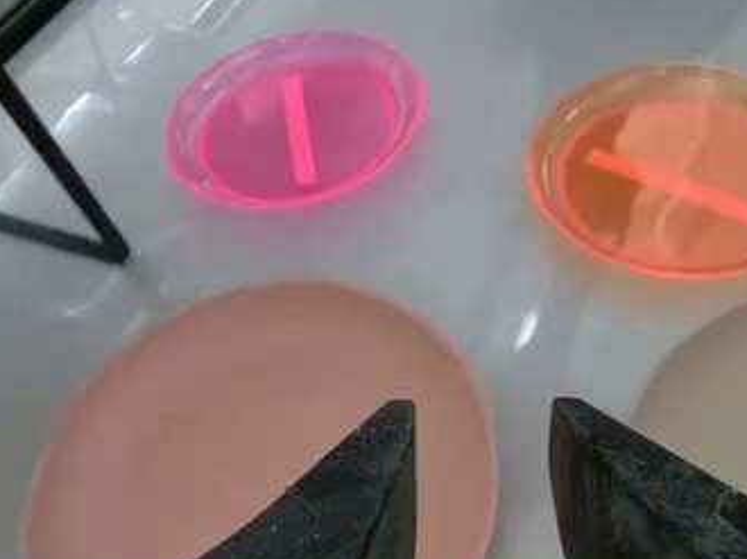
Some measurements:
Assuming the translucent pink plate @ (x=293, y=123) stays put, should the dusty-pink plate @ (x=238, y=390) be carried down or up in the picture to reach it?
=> up
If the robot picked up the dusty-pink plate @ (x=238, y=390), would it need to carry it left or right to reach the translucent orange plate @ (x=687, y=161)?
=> right
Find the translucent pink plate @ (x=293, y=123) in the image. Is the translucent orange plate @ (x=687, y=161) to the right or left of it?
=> right
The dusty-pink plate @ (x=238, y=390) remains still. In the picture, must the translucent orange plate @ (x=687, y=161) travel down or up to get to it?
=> down
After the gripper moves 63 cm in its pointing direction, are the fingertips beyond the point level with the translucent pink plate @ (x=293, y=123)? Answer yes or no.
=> yes
